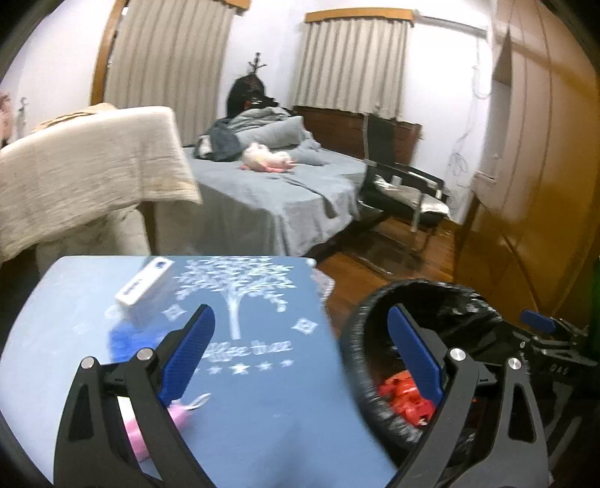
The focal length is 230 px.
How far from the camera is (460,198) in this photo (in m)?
2.042

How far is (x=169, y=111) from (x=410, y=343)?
714mm

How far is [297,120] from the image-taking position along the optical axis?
151.6 centimetres

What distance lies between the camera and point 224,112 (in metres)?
2.581

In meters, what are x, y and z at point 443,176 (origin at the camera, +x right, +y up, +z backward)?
(1.555, 0.765, -2.103)

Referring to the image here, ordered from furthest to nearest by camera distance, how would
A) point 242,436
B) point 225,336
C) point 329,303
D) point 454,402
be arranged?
1. point 329,303
2. point 225,336
3. point 242,436
4. point 454,402

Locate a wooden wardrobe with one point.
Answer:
[532,169]

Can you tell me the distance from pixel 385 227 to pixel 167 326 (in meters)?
2.022

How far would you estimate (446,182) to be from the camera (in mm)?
2103

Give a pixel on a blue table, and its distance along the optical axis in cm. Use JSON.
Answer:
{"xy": [262, 393], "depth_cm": 21.1}

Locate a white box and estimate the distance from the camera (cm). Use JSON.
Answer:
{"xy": [144, 287], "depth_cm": 24.2}

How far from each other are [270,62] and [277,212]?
3.098 metres

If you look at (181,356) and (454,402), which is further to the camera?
(181,356)

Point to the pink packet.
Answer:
(131, 431)

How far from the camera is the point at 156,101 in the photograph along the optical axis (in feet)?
5.680

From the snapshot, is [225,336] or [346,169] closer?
[225,336]

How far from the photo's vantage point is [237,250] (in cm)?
98.8

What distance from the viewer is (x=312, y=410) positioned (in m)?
0.201

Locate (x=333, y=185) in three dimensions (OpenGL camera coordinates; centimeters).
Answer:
(17.0, 33.0, -121.8)

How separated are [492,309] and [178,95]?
9.784 ft

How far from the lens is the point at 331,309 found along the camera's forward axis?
1052 mm
